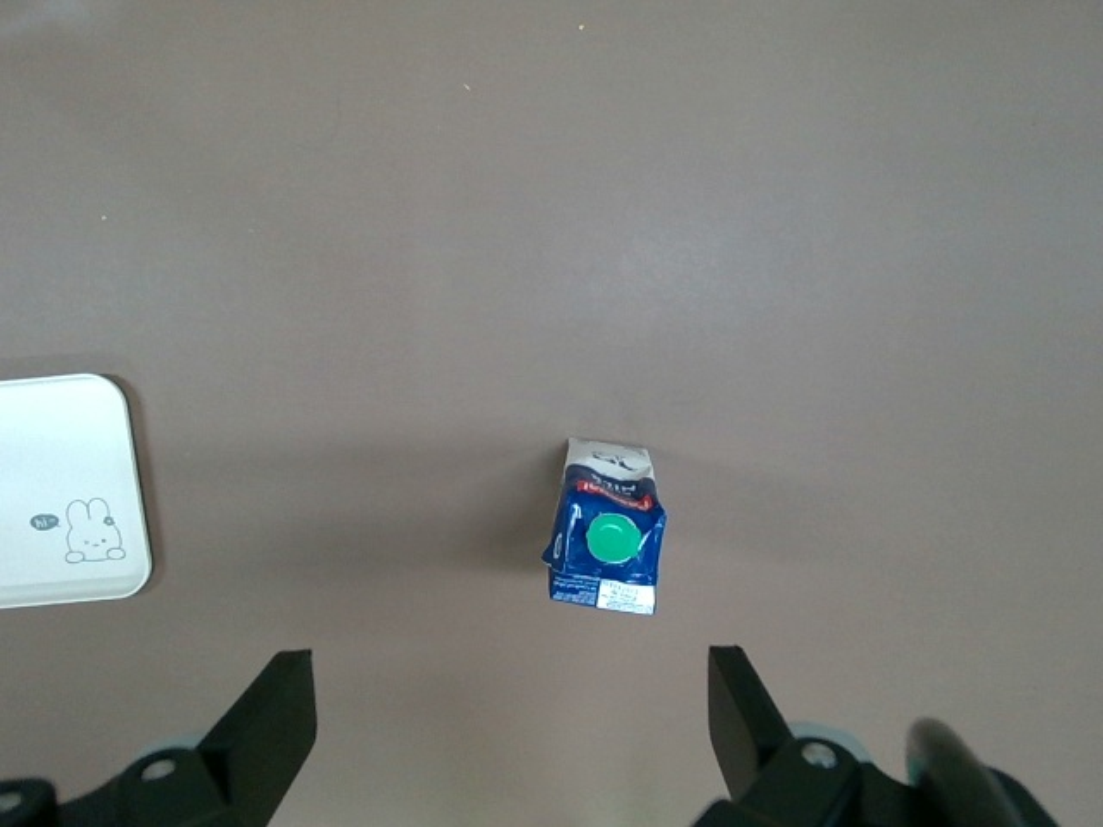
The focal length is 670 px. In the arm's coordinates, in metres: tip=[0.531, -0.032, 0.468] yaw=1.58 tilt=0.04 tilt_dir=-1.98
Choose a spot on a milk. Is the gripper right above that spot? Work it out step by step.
Milk: at (604, 552)
Going straight down, the gripper lands at: (557, 429)
Error right in the picture ~ 0.034 m
Error up in the picture ~ -0.056 m
Picture right, in the arm's axes = (cos(yaw), sin(yaw)) = (cos(1.58), sin(1.58)) = (-0.009, 1.000)
Picture up, in the arm's axes = (-sin(yaw), cos(yaw)) = (-1.000, -0.009)
Move = error right * picture right + error up * picture up = 0.034 * (-0.009, 1.000) + (-0.056) * (-1.000, -0.009) = (0.056, 0.035) m
Target = tip + move = (0.531, -0.032) + (0.056, 0.035) = (0.587, 0.003) m
Distance to move = sqrt(0.056**2 + 0.035**2) = 0.066 m
Lined up (within 0.02 m)? 0.066 >= 0.02, so no
